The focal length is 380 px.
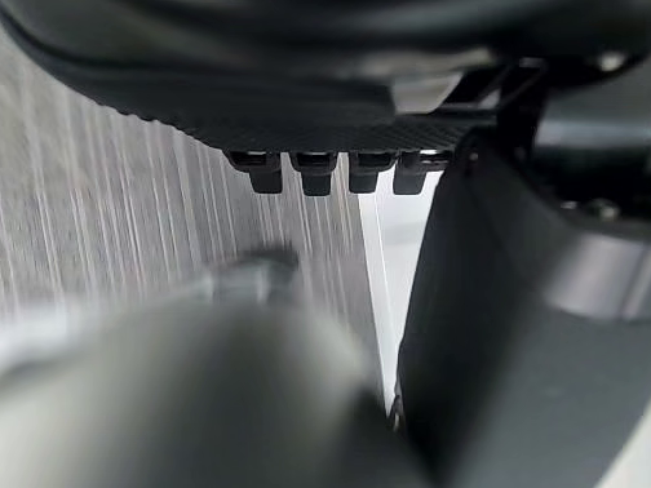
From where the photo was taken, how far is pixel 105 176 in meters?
0.584

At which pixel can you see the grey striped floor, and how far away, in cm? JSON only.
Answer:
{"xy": [94, 178], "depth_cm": 58.2}

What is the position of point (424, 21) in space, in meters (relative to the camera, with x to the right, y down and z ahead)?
(0.011, -0.025, 0.043)

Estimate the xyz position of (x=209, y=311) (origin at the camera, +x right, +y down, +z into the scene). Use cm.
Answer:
(-3.0, 1.8, 9.9)

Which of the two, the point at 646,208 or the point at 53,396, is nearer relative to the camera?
the point at 646,208

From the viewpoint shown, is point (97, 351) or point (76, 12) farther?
point (97, 351)

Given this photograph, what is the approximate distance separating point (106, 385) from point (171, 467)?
23 mm

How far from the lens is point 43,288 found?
570mm

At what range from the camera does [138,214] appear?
0.593 meters

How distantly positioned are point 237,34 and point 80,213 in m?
0.639

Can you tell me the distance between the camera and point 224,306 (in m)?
0.103

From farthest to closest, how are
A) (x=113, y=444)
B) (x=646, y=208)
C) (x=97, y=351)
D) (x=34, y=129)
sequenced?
(x=34, y=129)
(x=97, y=351)
(x=113, y=444)
(x=646, y=208)

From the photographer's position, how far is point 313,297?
641 mm

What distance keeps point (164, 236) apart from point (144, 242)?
0.031 metres

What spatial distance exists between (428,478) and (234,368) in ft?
0.131

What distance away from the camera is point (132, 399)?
7.0cm

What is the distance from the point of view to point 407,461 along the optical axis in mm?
65

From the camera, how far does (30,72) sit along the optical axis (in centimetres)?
56.6
